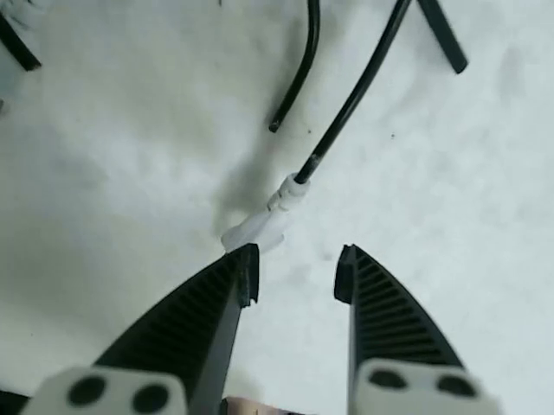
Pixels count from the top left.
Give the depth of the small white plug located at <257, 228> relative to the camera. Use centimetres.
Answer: 15.3 cm.
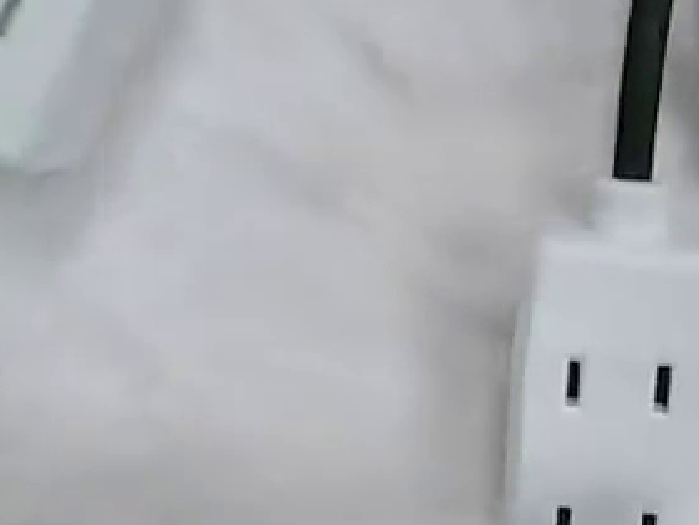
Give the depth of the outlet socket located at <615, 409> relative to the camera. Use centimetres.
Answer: 14.8 cm.
